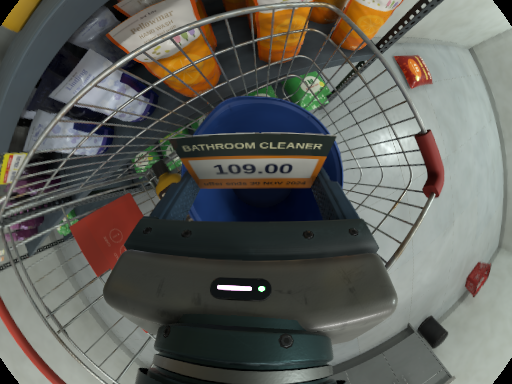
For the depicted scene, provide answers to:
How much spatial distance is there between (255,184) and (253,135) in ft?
0.201

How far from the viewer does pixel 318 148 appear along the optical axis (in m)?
0.108

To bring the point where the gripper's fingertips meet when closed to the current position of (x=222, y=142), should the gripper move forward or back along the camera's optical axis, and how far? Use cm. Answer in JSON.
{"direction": "back", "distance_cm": 5.9}

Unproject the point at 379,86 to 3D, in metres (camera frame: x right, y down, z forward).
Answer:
(0.784, -0.670, 0.845)

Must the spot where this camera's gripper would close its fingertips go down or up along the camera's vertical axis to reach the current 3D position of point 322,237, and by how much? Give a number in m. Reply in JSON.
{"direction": "down", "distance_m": 0.033}

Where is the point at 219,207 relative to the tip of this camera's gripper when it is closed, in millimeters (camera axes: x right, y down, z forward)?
(-65, 43, 166)

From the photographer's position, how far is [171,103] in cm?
36.6

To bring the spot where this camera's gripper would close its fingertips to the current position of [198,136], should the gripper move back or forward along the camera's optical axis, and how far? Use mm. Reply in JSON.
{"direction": "back", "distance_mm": 65}

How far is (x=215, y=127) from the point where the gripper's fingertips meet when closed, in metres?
0.135

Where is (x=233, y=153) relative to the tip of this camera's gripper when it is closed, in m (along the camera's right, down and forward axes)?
(-0.013, -0.009, -0.049)

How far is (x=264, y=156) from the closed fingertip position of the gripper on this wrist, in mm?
47

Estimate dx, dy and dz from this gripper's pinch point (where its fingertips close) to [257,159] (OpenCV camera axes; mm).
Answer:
(2, -7, -42)

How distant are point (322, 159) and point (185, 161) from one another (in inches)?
3.75

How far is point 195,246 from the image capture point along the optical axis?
6.7 centimetres

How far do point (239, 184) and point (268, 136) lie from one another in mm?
64

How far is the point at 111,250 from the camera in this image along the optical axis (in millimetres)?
270

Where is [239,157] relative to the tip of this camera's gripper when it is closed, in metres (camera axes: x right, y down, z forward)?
(-0.010, -0.008, -0.044)

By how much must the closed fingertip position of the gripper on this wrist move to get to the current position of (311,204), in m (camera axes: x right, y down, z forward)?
(0.097, 0.037, 0.145)

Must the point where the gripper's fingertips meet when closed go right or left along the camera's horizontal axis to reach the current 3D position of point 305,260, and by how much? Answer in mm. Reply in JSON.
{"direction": "right", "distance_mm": 19}

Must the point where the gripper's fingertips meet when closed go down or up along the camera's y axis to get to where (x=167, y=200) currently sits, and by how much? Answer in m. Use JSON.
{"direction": "down", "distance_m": 0.021}
